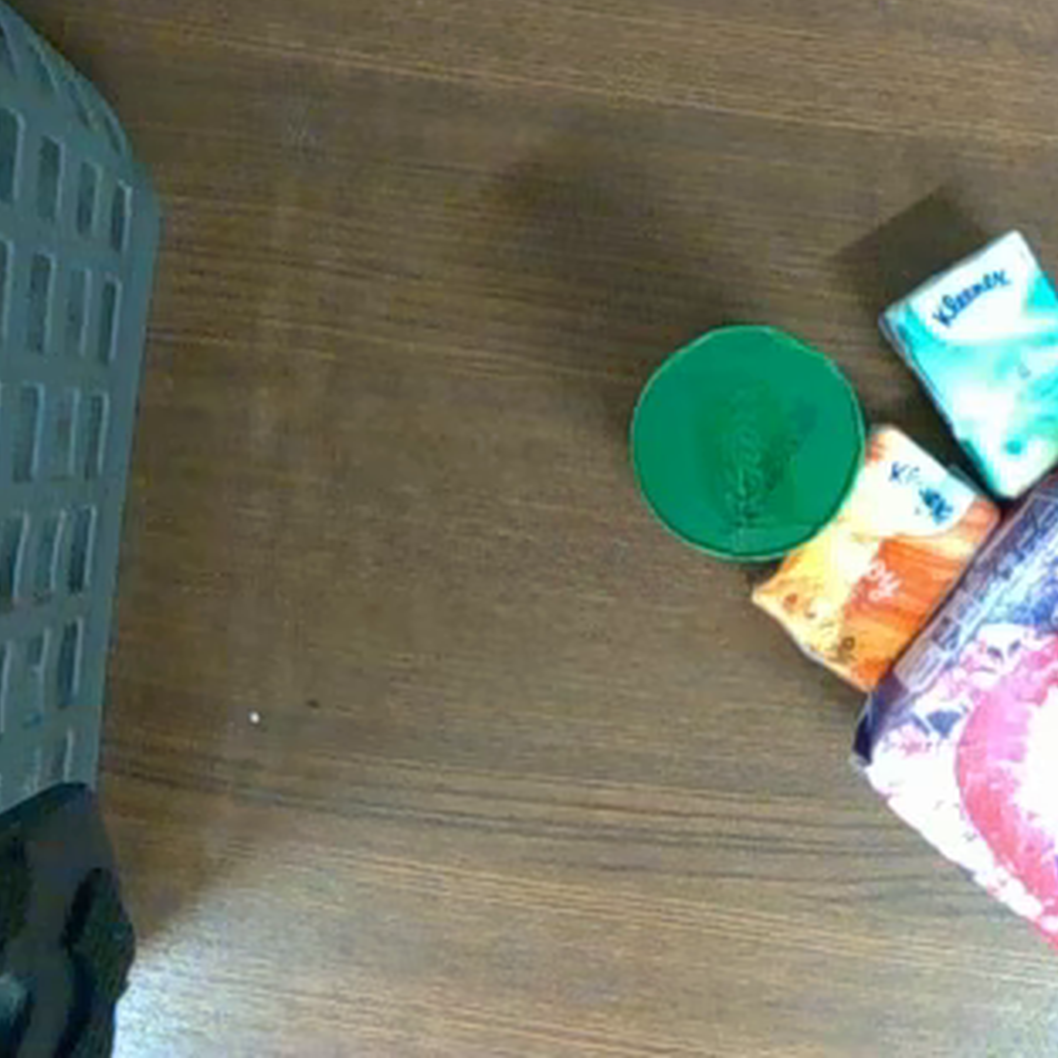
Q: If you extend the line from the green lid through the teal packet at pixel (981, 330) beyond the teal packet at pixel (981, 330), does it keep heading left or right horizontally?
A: right
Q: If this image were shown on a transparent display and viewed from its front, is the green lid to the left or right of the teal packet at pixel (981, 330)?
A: left
